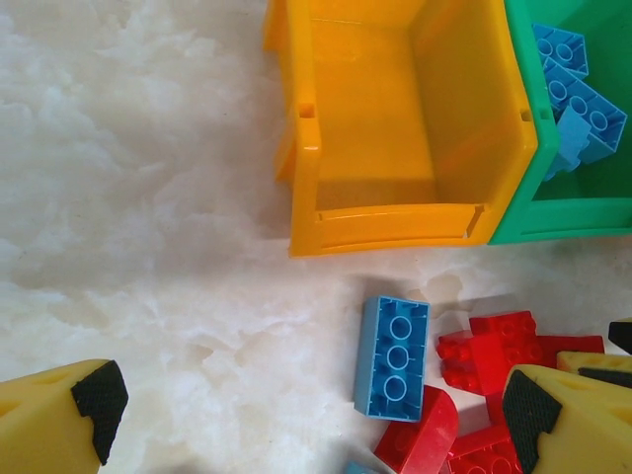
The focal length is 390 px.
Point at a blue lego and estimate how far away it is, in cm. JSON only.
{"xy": [393, 335], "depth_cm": 21.3}
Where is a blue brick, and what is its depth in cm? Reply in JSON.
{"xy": [606, 118], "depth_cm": 23.9}
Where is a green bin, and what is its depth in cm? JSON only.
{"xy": [587, 201], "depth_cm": 23.5}
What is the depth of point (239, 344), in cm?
21.4
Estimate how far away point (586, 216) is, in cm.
23.8
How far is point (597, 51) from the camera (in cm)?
27.2
